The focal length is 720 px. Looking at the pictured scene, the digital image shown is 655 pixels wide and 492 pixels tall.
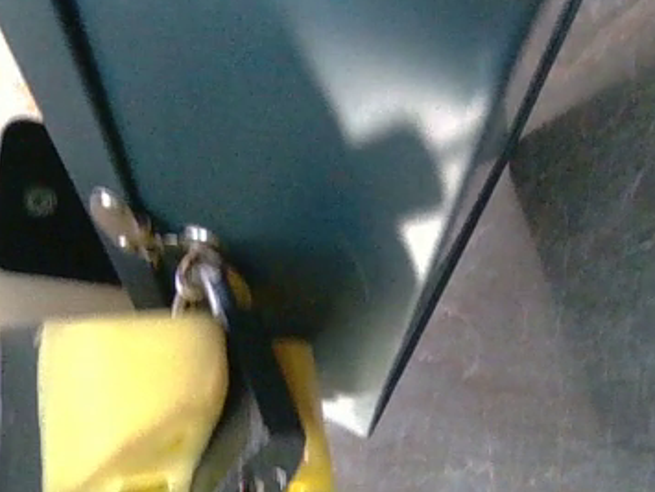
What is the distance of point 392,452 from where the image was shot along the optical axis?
30.5 cm

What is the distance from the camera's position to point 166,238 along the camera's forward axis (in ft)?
0.431

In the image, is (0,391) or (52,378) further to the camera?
(0,391)

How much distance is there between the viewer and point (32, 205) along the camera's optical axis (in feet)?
0.620

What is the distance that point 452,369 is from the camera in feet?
0.887

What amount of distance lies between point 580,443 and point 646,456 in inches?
1.01

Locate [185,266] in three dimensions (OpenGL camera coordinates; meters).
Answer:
(-0.025, -0.004, -0.126)

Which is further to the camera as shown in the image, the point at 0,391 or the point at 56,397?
the point at 0,391

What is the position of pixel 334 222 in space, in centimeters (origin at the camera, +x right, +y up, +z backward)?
(0.1, 0.3, -10.7)

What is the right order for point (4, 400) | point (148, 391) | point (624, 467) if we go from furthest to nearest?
point (624, 467), point (4, 400), point (148, 391)

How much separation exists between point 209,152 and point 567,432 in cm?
14.2

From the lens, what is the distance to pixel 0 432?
138 millimetres

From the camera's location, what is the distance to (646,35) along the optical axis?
204mm

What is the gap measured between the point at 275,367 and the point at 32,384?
44mm

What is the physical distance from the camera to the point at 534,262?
233 mm

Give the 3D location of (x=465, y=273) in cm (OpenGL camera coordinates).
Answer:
(5.4, -1.1, -27.8)

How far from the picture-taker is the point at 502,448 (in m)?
0.227

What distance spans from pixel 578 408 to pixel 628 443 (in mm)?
23

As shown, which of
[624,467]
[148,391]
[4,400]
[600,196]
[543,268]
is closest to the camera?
[148,391]

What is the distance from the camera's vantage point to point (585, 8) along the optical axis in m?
0.238

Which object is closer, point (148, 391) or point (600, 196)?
point (148, 391)

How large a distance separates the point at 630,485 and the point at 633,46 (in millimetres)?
123
